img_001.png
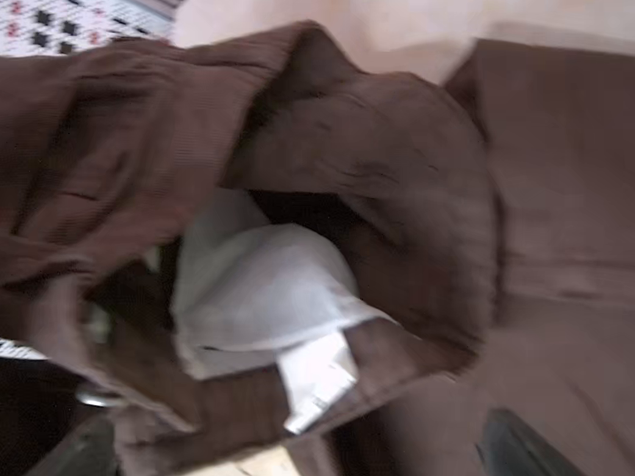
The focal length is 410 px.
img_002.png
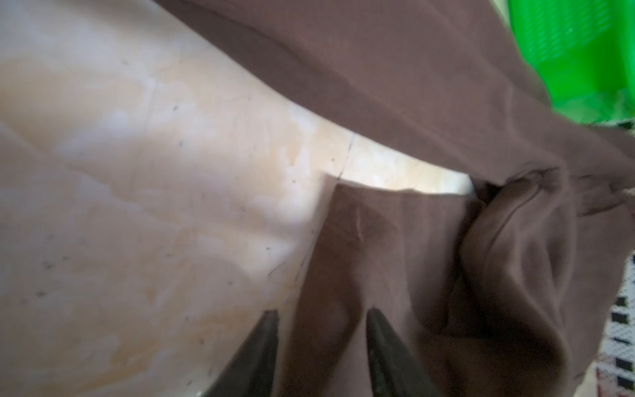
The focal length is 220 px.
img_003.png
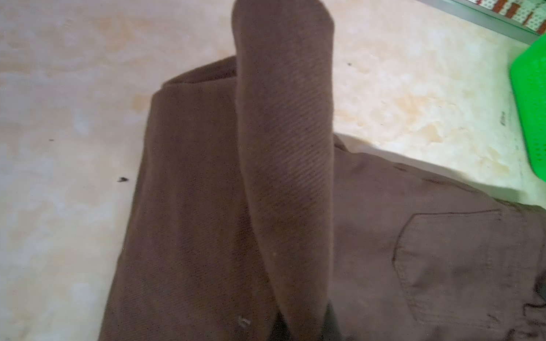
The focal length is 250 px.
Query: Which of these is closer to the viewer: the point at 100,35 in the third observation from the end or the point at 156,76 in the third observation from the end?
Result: the point at 156,76 in the third observation from the end
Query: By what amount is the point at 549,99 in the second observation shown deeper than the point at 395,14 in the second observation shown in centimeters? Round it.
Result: 16 cm
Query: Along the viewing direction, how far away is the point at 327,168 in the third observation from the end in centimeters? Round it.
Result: 23 cm
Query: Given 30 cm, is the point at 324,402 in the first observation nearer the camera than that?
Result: yes
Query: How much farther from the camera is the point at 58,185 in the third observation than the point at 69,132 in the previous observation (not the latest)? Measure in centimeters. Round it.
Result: 16 cm
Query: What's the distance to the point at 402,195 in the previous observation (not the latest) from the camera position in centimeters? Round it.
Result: 16 cm
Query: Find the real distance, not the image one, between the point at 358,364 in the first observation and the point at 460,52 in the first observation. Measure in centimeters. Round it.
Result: 18 cm
